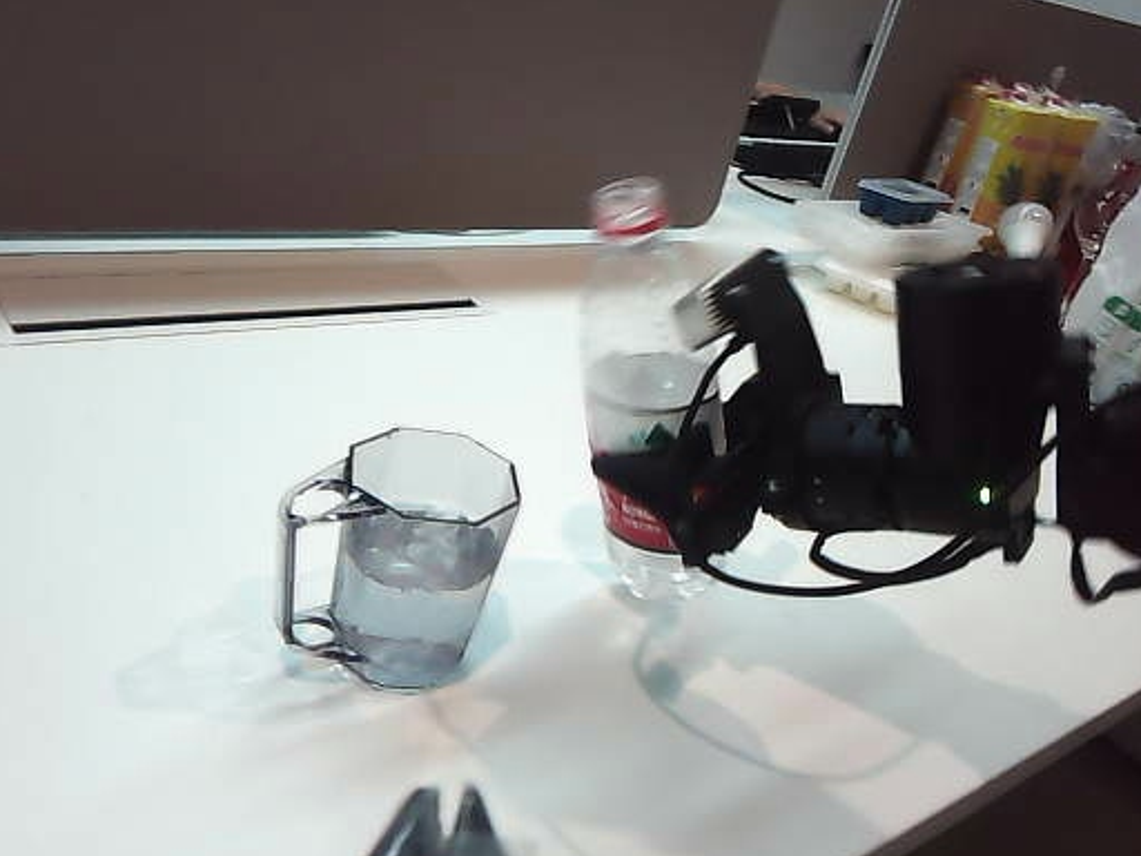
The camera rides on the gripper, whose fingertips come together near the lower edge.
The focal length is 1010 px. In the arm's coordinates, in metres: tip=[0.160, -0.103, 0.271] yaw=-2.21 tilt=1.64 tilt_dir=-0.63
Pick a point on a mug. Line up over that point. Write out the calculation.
Mug: at (402, 556)
Spot straight below the gripper: below the picture
Gap right in the picture: about -0.026 m
Gap up in the picture: about 0.306 m
Picture right, in the arm's axes = (cos(yaw), sin(yaw)) = (cos(-2.21), sin(-2.21)) = (-0.597, -0.803)
Picture up, in the arm's axes = (-sin(yaw), cos(yaw)) = (0.803, -0.597)
Move = gap right * picture right + gap up * picture up = -0.026 * (-0.597, -0.803) + 0.306 * (0.803, -0.597) = (0.261, -0.162) m
New position = tip + move = (0.160, -0.103) + (0.261, -0.162) = (0.421, -0.265) m
Distance to move = sqrt(0.261^2 + (-0.162)^2) = 0.307 m
Lined up before moving (within 0.02 m)? 0.307 >= 0.02, so no
